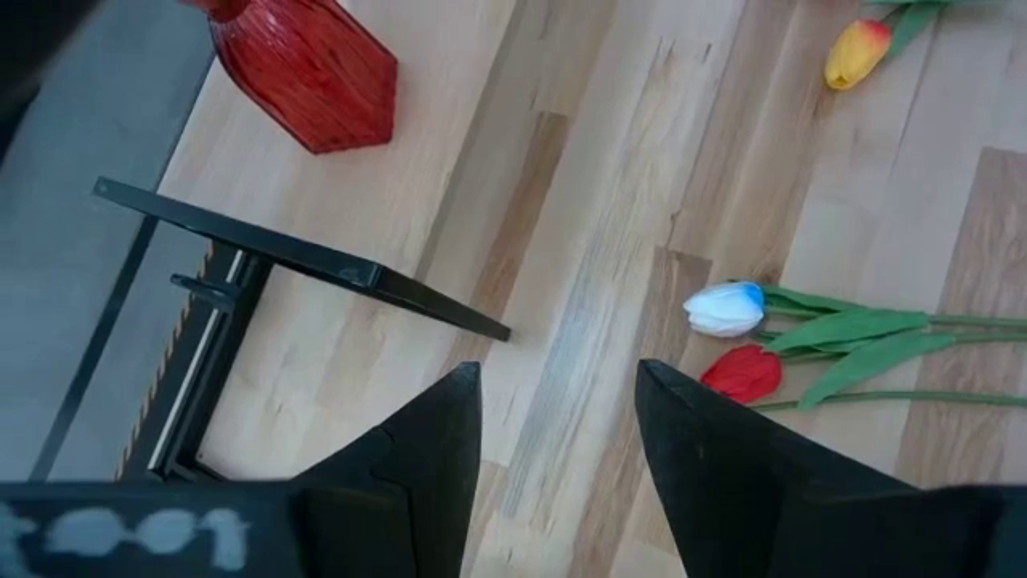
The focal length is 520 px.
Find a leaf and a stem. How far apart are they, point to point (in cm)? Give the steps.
Leaf: at (896, 347), depth ≈ 30.8 cm
Stem: at (921, 395), depth ≈ 30.4 cm
Difference in the image plane ≈ 3.0 cm
Depth difference = 30.8 - 30.4 = 0.4 cm
Straight-line distance = √(difference in the image plane² + depth difference²) = √(3.0² + 0.4²) = 3.0 cm
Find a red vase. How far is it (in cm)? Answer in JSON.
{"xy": [308, 63], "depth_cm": 23.1}
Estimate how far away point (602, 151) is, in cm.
39.7
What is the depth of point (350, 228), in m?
0.27
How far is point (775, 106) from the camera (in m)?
0.36
